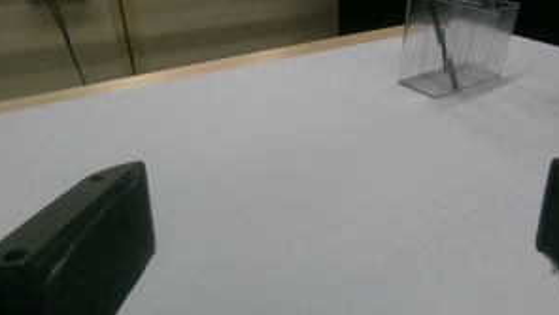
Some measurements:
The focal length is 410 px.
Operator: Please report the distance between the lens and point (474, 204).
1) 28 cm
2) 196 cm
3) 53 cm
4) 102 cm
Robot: 1
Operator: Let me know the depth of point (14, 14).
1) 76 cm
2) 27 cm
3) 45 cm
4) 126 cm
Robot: 4
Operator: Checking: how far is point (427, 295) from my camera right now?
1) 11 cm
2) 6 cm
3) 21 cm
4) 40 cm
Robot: 3
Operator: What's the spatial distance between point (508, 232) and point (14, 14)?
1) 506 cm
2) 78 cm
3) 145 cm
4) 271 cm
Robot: 3
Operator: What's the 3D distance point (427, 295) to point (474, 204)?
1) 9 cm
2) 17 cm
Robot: 1
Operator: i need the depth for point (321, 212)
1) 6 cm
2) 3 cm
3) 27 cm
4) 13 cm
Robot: 3
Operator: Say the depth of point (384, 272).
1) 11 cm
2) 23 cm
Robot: 2
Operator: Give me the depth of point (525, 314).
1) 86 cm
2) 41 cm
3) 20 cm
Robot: 3
